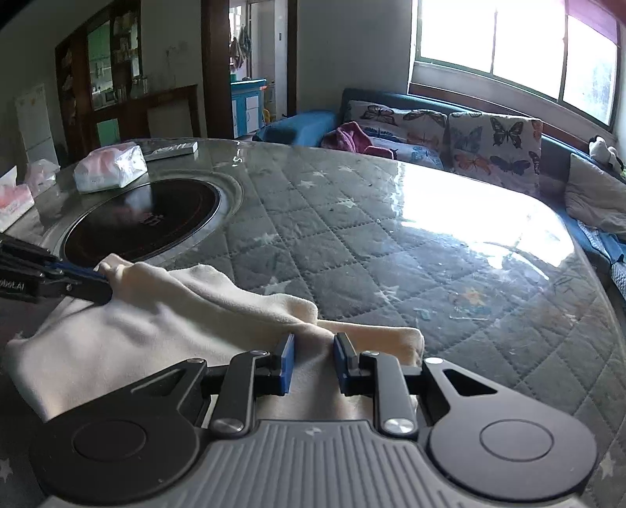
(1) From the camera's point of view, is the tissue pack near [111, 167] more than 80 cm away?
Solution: no
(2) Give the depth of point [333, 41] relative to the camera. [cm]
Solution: The distance between the lens and point [333, 41] is 151.4 cm.
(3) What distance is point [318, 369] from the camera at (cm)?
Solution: In this image, the depth of point [318, 369] is roughly 14.1 cm.
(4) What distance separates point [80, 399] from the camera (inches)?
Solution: The estimated depth of point [80, 399] from the camera is 4.4 in.
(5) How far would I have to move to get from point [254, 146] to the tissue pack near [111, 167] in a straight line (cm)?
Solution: Measured in 3D, the distance from point [254, 146] to the tissue pack near [111, 167] is 29.0 cm.
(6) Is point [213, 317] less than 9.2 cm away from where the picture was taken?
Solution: no
